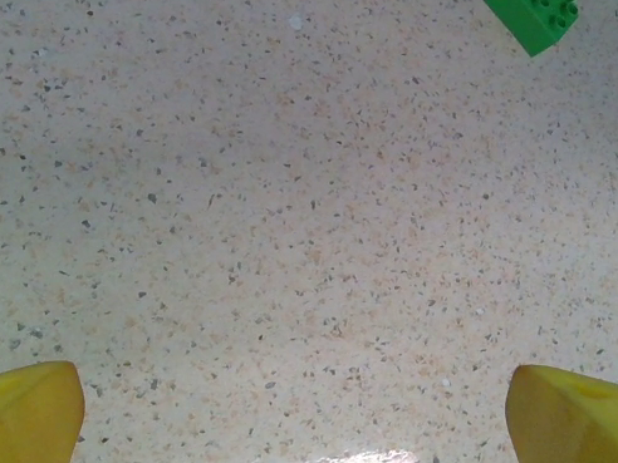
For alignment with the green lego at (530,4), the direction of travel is right.
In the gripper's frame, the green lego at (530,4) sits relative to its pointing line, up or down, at 5.2 cm up.
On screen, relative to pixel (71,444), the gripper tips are higher.
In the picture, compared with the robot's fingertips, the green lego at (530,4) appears higher.
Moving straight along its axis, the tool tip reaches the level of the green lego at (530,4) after 24.6 cm.
